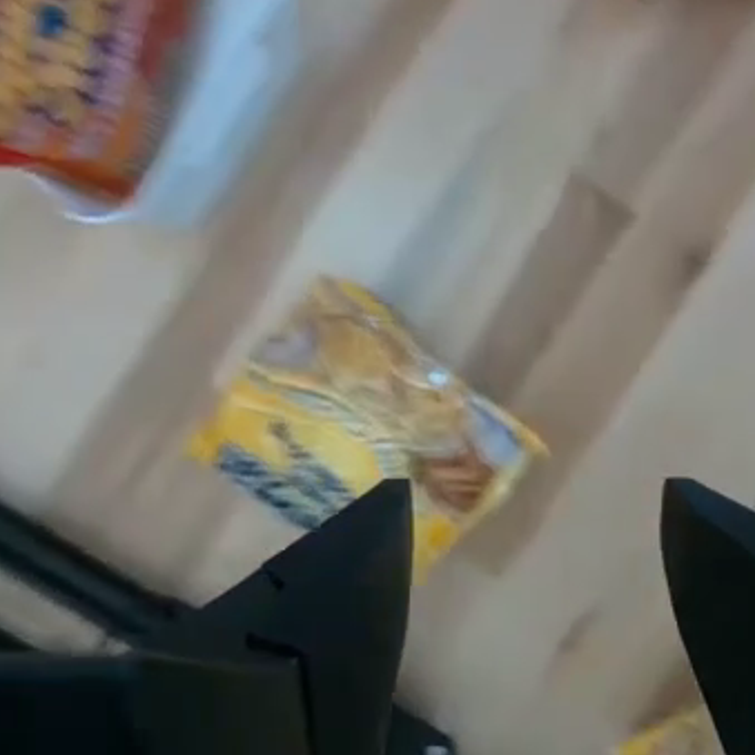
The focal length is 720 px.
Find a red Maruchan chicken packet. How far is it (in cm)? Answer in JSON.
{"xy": [30, 67], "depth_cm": 26.7}
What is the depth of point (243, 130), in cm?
34.3
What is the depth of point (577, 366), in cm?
35.9
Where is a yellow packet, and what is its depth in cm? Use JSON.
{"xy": [346, 413], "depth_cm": 32.1}
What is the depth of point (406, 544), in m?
0.099
